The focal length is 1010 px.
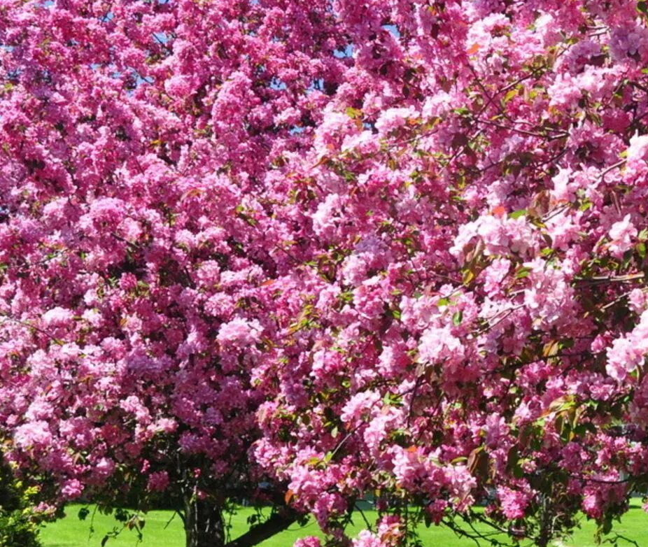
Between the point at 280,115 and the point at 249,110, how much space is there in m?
0.45

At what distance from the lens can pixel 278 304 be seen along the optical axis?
786cm

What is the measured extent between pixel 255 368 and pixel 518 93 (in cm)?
335

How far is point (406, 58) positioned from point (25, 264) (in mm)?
4282

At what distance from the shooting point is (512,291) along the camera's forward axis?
14.9 feet

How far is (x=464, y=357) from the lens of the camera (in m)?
4.64

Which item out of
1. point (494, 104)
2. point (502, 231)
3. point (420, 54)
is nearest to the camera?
point (502, 231)

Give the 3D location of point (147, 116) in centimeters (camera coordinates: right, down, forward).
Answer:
(-161, -144, 953)

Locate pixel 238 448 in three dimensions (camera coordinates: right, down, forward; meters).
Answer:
(-0.70, 1.45, 8.52)

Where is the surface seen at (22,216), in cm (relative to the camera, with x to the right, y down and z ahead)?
(-277, -53, 973)

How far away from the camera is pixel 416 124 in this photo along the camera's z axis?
5769 mm

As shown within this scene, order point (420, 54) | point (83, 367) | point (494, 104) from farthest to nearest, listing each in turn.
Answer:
point (83, 367), point (420, 54), point (494, 104)

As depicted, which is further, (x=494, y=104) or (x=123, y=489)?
(x=123, y=489)

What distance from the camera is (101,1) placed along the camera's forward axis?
12202 millimetres

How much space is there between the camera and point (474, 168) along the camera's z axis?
581cm

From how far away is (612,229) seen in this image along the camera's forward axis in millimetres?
4098

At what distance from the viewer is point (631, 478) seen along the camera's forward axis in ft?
18.6

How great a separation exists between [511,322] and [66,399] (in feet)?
15.3

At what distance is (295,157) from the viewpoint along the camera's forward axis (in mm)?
7914

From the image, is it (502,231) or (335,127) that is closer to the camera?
(502,231)

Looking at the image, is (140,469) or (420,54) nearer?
(420,54)

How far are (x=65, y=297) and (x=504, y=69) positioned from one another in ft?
16.2

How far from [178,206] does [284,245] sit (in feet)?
3.76
